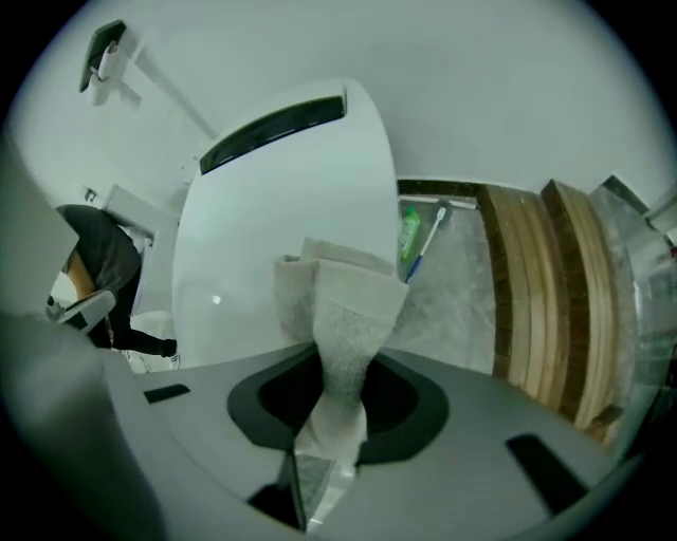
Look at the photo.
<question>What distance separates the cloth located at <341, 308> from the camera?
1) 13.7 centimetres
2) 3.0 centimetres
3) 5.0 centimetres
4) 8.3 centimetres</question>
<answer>4</answer>
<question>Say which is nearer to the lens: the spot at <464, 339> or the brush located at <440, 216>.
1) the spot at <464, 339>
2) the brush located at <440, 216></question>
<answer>1</answer>
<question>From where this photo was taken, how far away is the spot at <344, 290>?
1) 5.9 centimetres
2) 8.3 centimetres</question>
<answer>2</answer>
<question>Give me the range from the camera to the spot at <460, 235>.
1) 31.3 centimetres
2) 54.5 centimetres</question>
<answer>2</answer>
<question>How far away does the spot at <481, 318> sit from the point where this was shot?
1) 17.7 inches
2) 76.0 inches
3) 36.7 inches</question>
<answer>1</answer>
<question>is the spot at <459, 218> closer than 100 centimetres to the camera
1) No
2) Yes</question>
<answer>2</answer>
